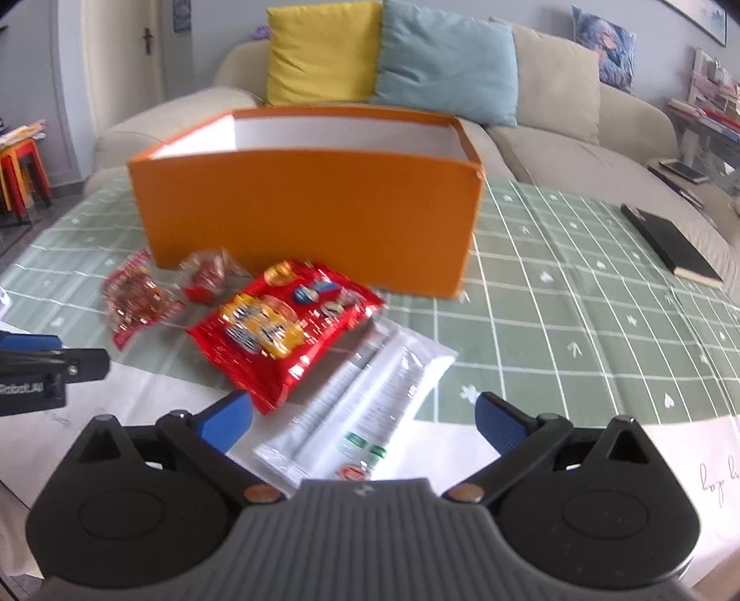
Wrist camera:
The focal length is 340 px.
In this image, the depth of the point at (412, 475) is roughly 174 millimeters.
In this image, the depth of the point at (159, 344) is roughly 234 millimeters.
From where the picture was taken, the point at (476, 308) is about 276 millimeters away.
